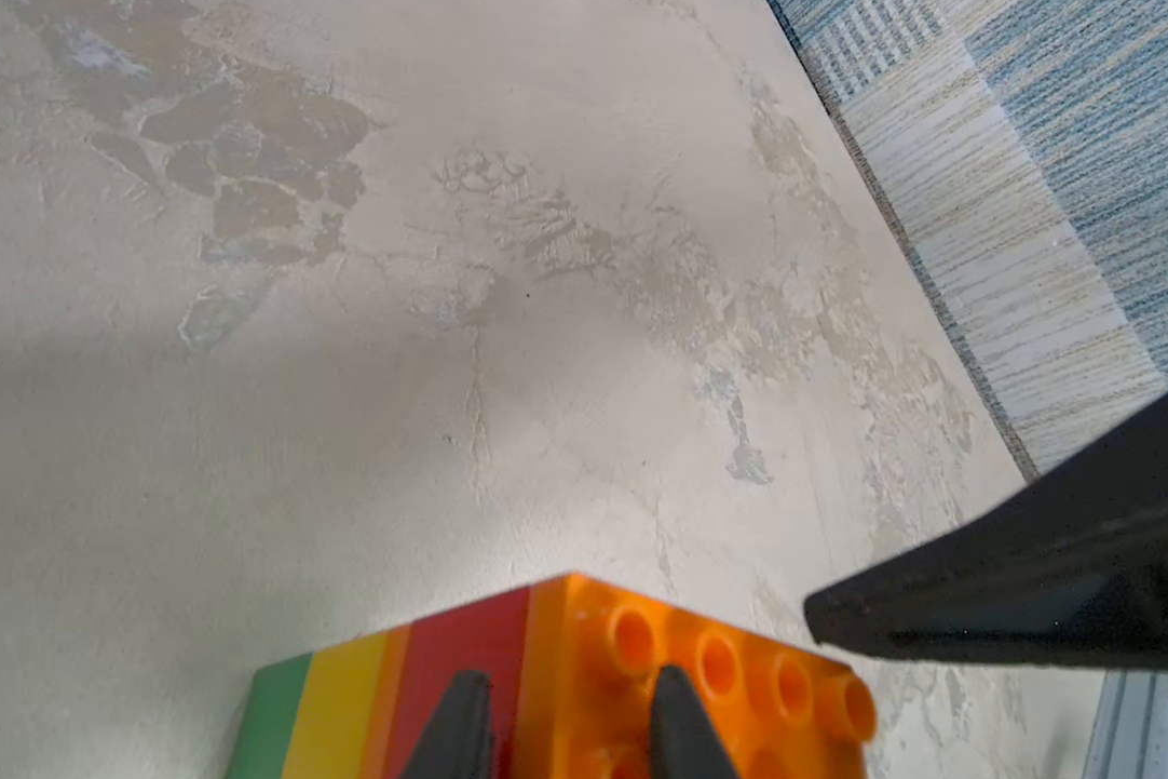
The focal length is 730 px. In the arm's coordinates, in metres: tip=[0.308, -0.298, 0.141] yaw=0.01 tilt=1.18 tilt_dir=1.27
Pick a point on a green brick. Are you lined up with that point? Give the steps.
Green brick: pixel (280, 717)
Going straight down, the gripper lands at: (574, 707)
Offset right in the image ≈ -0.007 m
Offset up in the image ≈ 0.007 m
Image right, in the arm's axes = (cos(yaw), sin(yaw)) = (cos(0.01), sin(0.01)) = (1.000, 0.010)
Image up, in the arm's axes = (-sin(yaw), cos(yaw)) = (-0.010, 1.000)
Move = offset right × image right + offset up × image up = -0.007 × (1.000, 0.010) + 0.007 × (-0.010, 1.000) = (-0.007, 0.007) m
Goal = tip + move = (0.308, -0.298) + (-0.007, 0.007) = (0.301, -0.291) m
Length of the move = √((-0.007)² + 0.007²) = 0.010 m
Lined up (within 0.02 m)? 0.010 < 0.02, so yes
